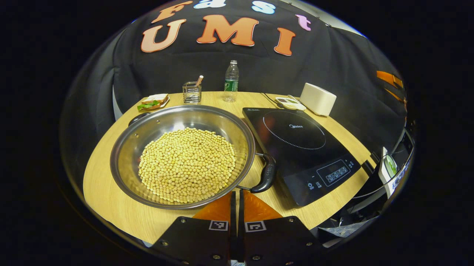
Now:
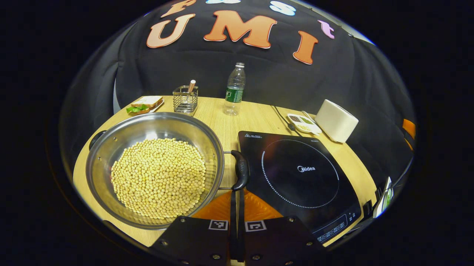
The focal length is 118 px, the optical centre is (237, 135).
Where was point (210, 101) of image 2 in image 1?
[209, 94]
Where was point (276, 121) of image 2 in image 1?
[267, 103]
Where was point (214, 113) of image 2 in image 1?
[217, 102]
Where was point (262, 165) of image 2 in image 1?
[265, 124]
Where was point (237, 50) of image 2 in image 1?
[226, 49]
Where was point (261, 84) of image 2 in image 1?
[249, 76]
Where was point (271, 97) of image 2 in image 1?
[260, 86]
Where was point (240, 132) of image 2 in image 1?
[243, 108]
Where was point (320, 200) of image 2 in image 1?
[313, 143]
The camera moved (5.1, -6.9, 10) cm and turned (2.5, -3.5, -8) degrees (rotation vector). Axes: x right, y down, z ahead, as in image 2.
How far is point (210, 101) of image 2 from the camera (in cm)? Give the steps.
Match in image 1: (209, 94)
Lens distortion: too large to triangulate
Depth ≈ 56.2 cm
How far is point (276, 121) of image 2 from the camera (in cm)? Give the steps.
Match in image 1: (267, 103)
Lens distortion: too large to triangulate
Depth ≈ 48.9 cm
